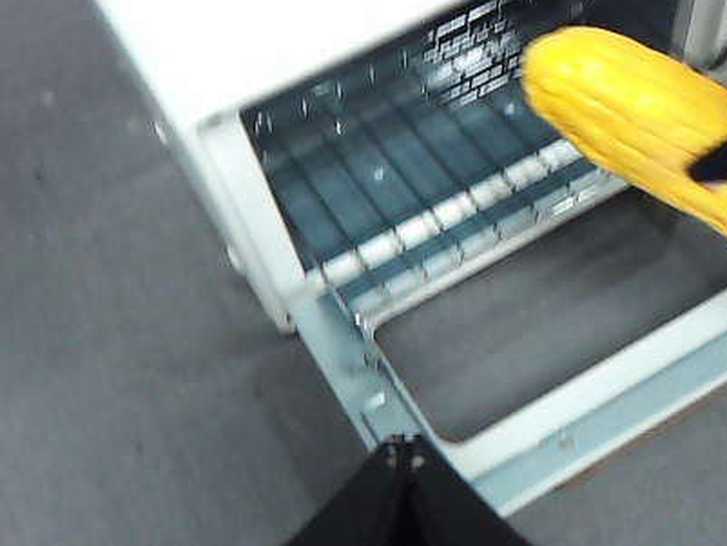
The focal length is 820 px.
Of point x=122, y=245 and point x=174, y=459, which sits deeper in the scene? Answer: point x=122, y=245
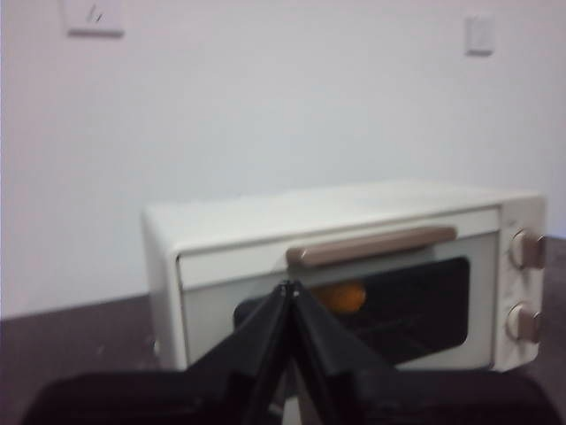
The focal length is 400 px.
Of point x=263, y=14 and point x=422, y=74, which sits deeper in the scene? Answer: point x=422, y=74
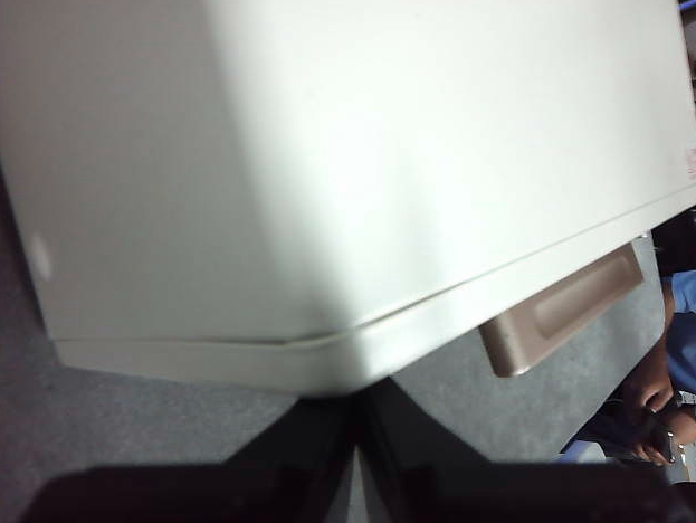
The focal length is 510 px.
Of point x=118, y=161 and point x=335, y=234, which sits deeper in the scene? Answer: point x=118, y=161
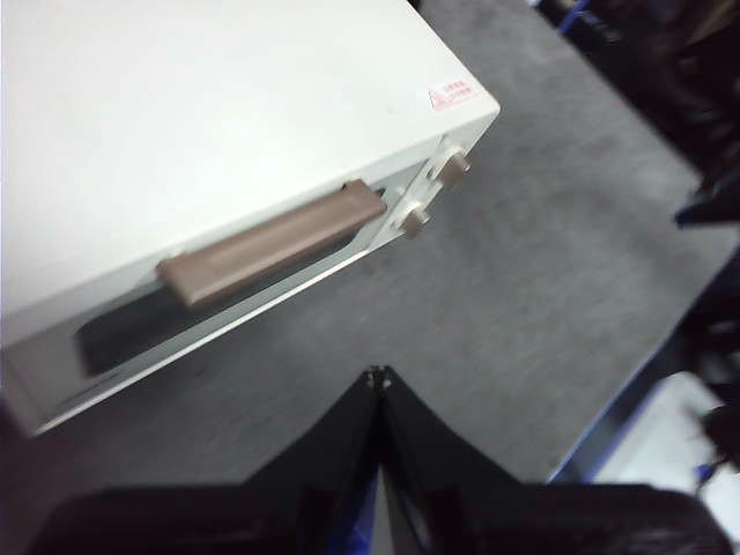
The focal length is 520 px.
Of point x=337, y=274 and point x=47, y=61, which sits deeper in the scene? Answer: point x=337, y=274
